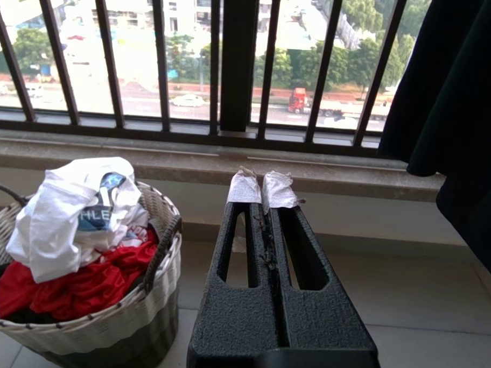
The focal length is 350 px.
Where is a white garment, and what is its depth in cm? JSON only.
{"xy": [50, 246], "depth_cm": 49.0}
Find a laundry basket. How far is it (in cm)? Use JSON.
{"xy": [110, 345], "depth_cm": 58.8}
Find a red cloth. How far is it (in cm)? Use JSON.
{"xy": [79, 294], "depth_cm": 52.4}
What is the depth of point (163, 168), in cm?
91.7
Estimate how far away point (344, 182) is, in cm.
89.8
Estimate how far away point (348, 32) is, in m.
0.783
